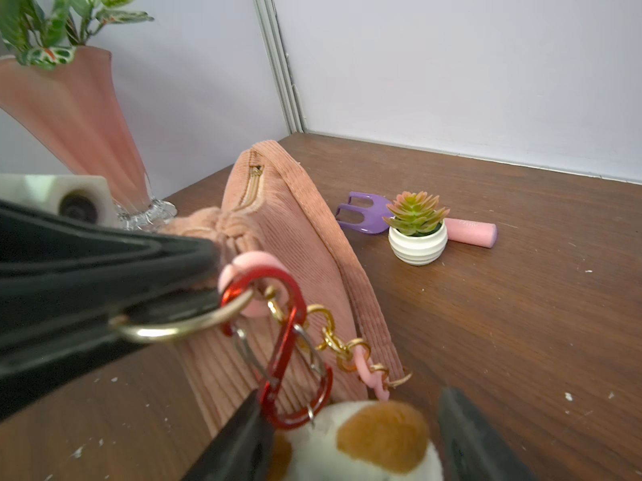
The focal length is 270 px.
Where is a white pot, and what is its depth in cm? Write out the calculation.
Pixel: (417, 251)
Edges: (391, 247), (446, 243)
Apparent size = sqrt((446 - 391)^2 + (247 - 243)^2) = 55 px
Actual size: about 5.8 cm
Depth = focal length * actual size / apparent size = 270 * 5.8 / 55 = 28.5 cm
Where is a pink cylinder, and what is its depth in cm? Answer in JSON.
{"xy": [473, 233], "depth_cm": 31.3}
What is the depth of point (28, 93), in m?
0.343
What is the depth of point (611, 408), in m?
0.177
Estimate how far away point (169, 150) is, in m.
0.598
